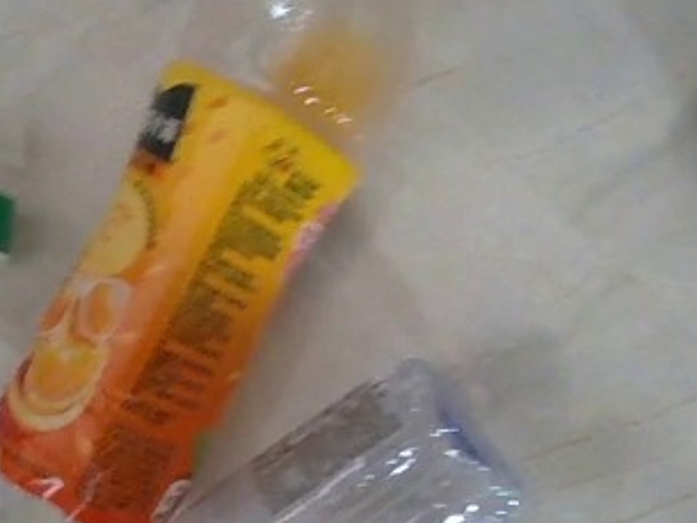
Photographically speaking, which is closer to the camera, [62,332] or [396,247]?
[62,332]

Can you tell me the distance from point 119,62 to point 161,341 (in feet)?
0.390

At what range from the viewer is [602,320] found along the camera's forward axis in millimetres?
271

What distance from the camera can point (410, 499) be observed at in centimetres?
22.5

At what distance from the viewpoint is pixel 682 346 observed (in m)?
0.267

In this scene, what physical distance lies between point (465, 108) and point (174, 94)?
93mm

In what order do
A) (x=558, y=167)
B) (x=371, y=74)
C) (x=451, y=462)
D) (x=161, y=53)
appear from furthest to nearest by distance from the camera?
1. (x=161, y=53)
2. (x=558, y=167)
3. (x=371, y=74)
4. (x=451, y=462)

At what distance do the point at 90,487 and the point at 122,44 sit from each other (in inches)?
6.09

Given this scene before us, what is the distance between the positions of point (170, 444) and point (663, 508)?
14.2 cm

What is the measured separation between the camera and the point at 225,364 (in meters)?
0.244

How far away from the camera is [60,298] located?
24.4cm

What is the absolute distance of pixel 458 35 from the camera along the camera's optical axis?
28.8cm

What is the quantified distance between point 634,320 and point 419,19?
112mm

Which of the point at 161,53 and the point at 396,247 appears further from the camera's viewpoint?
the point at 161,53

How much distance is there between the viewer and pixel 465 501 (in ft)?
0.744

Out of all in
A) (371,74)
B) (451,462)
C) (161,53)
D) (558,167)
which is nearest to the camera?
(451,462)

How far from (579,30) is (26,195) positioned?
0.185 meters

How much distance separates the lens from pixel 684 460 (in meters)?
0.263

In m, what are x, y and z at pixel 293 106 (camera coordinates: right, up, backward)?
(-0.015, 0.039, -0.234)

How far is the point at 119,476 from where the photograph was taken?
23.1cm

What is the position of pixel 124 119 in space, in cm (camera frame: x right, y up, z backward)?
(-7.6, 4.8, -30.3)

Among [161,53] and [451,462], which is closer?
[451,462]

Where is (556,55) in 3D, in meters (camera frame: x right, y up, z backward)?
(0.060, 0.060, -0.283)
